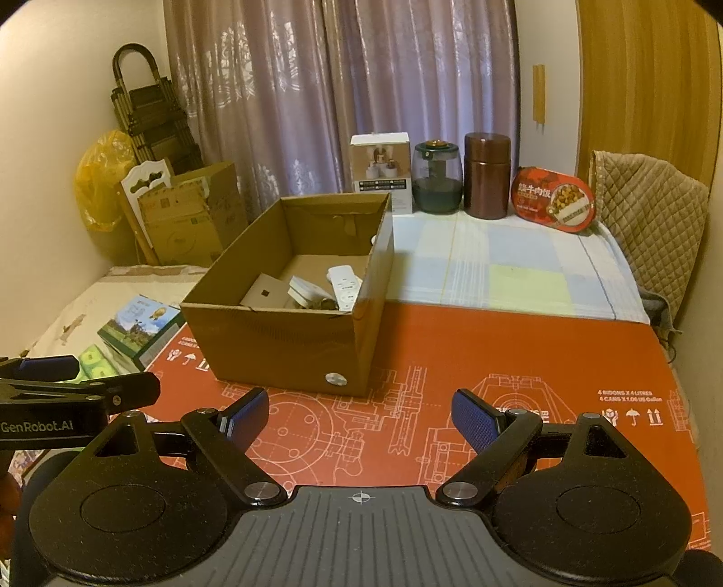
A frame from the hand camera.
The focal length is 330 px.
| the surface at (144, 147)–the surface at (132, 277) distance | 0.742 m. |
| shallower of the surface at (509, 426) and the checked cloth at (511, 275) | The surface at (509, 426). |
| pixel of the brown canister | (488, 174) |
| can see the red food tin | Yes. |
